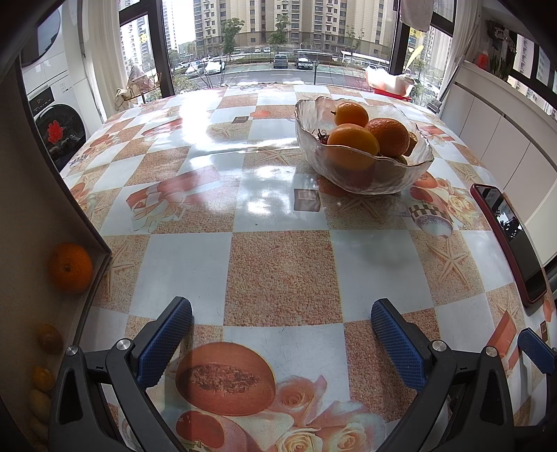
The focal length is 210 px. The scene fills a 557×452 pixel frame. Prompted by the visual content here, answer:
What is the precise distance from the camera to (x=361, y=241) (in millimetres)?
141

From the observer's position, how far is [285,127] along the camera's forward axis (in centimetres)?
23.9

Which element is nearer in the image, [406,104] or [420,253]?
[420,253]

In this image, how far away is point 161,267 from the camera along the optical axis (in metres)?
0.127

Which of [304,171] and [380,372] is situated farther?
[304,171]

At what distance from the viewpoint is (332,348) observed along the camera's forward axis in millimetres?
100

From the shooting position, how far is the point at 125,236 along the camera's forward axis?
14.1 cm

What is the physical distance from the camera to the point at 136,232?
0.471 ft

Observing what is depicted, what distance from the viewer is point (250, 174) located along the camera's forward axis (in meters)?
0.182

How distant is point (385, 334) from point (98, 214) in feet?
0.831

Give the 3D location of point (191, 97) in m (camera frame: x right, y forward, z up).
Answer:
(-0.179, 0.341, 0.284)

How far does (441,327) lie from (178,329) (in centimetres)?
15.5

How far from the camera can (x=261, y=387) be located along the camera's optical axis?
0.288 feet

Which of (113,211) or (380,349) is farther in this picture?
(113,211)

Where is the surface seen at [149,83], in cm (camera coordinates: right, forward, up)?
(-84.4, 91.6, 98.9)

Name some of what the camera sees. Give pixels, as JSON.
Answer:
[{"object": "clear glass bowl", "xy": [410, 170]}, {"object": "grey-rimmed tray", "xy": [88, 222]}, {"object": "washing machine", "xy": [60, 132]}]

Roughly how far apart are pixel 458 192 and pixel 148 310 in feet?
1.018

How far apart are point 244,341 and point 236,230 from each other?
0.074m
